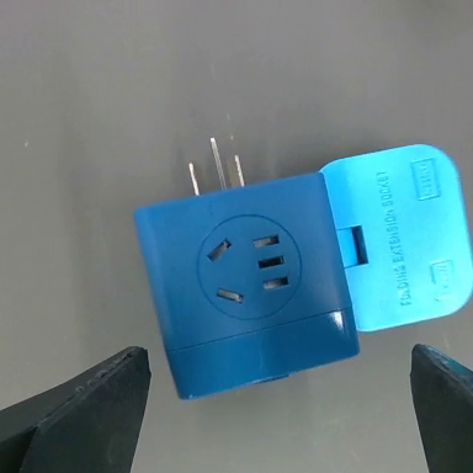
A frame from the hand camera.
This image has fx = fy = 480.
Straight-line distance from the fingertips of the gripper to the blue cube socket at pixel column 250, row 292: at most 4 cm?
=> Yep.
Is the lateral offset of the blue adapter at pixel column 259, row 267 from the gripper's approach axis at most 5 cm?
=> Yep.
